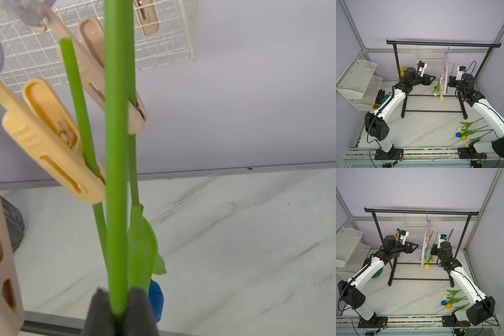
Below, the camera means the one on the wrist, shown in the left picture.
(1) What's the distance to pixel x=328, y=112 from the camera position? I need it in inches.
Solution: roughly 20 in
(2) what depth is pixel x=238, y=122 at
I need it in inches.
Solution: roughly 21 in
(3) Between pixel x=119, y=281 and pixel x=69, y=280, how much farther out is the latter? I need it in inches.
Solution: roughly 17 in
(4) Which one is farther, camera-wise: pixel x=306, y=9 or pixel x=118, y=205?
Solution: pixel x=306, y=9
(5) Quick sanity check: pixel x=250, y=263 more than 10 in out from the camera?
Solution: yep
